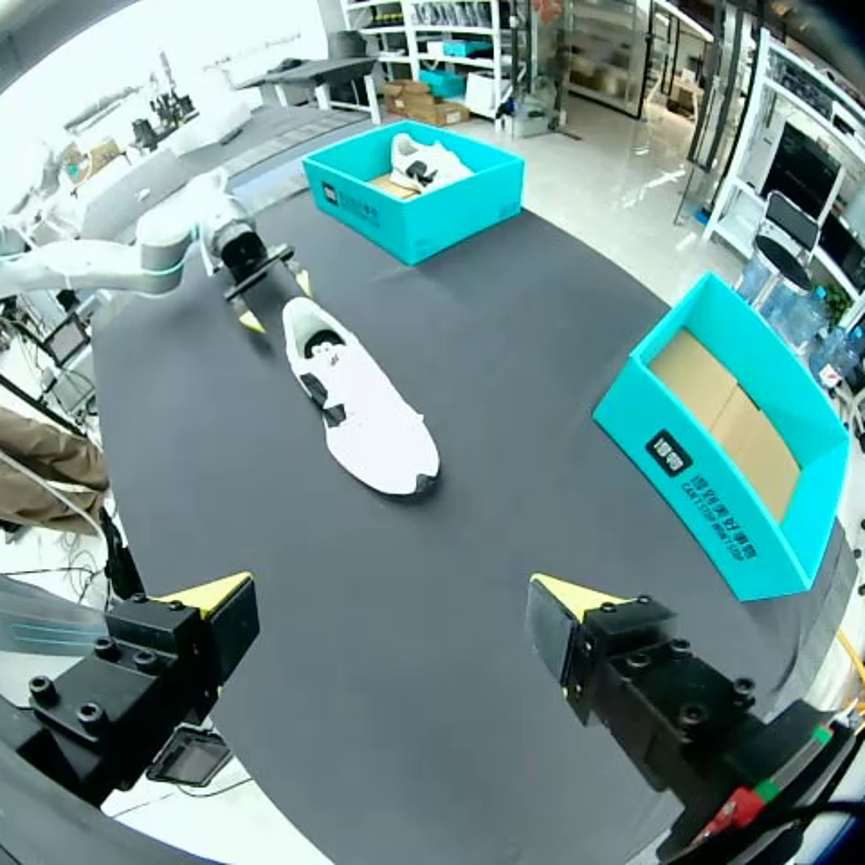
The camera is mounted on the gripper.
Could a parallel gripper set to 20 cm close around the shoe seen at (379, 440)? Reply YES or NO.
YES
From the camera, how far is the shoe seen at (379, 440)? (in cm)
43.4 cm
